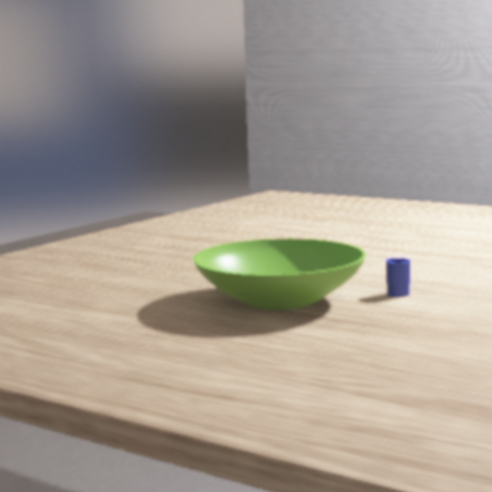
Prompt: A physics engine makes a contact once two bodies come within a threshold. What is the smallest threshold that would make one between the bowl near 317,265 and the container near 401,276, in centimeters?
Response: 3.0 centimeters

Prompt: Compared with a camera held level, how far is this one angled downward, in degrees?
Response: 12 degrees

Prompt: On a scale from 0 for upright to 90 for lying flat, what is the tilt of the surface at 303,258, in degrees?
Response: 45 degrees

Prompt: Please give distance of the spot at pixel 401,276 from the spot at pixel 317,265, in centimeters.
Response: 12.0 centimeters

